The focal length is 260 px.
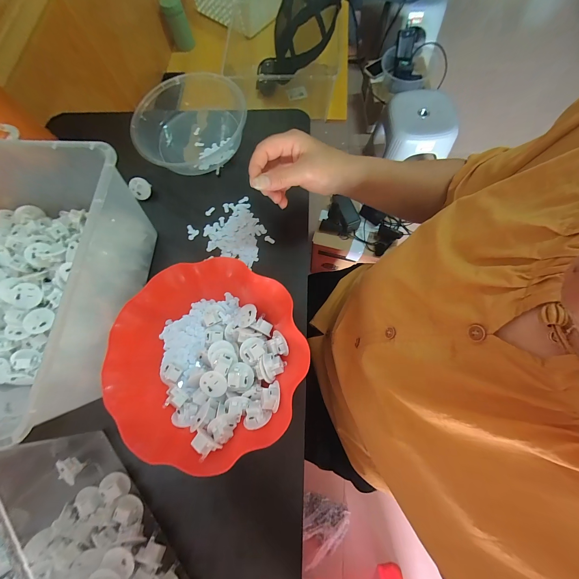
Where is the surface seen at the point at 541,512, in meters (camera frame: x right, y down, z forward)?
(0.142, 0.126, 0.144)

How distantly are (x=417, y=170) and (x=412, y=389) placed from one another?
30.3 centimetres

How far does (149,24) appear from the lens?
90.3cm

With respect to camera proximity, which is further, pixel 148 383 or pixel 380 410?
pixel 148 383

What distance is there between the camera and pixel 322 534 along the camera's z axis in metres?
0.83

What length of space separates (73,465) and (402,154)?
1.27 metres

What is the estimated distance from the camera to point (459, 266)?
21.9 cm

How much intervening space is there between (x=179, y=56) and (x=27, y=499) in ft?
4.20

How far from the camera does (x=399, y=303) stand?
0.850ft

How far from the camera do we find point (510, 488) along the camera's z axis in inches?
6.19

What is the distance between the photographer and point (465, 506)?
17.5 centimetres

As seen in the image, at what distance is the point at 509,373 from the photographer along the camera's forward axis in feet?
0.56

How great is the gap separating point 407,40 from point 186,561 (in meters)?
1.74

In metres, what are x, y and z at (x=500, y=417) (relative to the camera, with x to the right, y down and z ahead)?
(0.132, 0.080, 0.160)

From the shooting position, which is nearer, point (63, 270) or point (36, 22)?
point (63, 270)

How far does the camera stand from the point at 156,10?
91.1cm

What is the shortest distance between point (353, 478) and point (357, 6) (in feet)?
6.25

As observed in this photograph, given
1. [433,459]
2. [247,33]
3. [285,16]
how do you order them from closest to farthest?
[433,459] < [285,16] < [247,33]

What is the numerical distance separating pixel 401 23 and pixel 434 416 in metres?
1.77

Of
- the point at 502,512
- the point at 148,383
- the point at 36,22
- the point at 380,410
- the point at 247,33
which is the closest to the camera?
the point at 502,512

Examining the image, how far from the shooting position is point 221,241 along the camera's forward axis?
0.39m

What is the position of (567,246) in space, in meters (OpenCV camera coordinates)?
(0.182, -0.028, 0.166)
